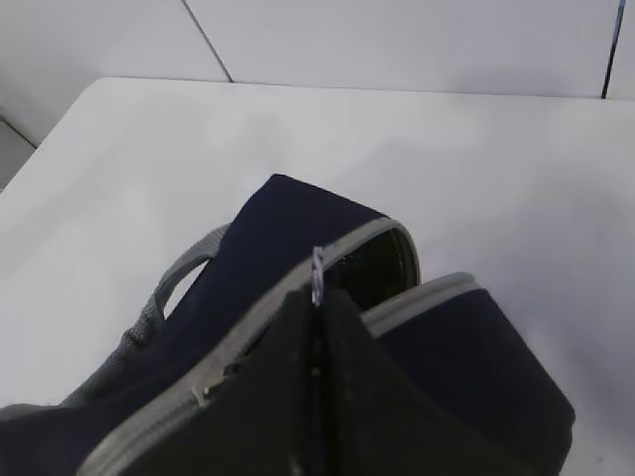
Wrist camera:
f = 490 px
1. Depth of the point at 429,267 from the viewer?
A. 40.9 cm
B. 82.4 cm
A
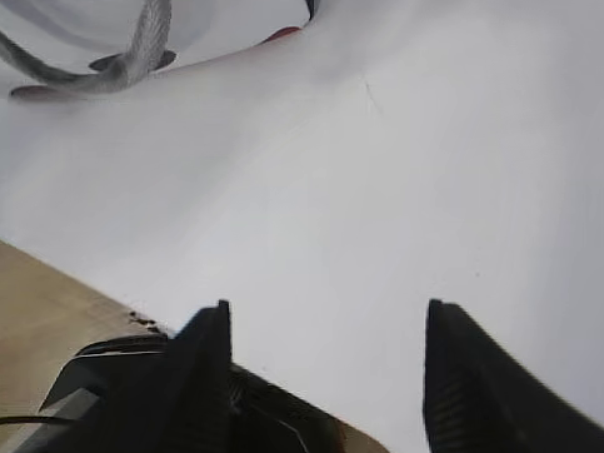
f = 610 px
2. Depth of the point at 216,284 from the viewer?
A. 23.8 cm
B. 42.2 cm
B
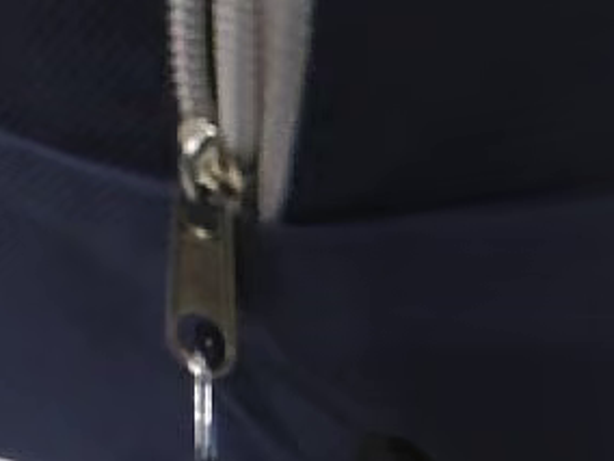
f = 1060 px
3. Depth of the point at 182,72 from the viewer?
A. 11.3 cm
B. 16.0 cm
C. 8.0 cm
A
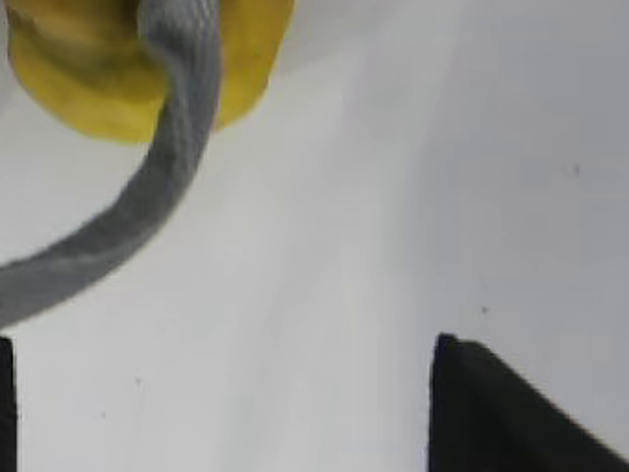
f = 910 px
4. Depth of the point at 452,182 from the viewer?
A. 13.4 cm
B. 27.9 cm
B
